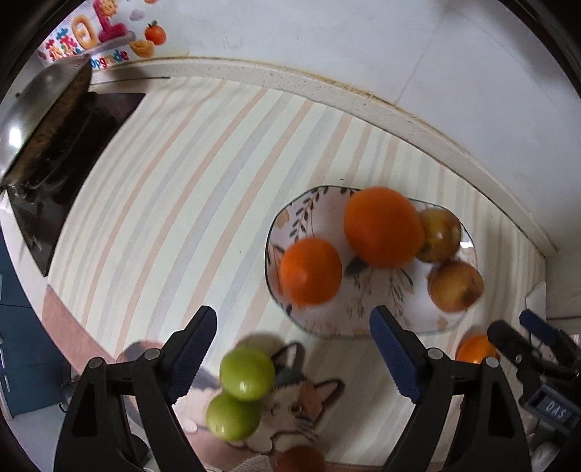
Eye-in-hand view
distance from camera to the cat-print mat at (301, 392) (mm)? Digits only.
211
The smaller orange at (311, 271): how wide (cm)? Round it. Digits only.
6
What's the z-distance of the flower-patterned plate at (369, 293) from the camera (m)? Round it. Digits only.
0.23
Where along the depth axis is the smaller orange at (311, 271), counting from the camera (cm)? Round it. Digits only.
18
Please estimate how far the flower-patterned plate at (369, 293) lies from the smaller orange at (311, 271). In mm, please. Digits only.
95
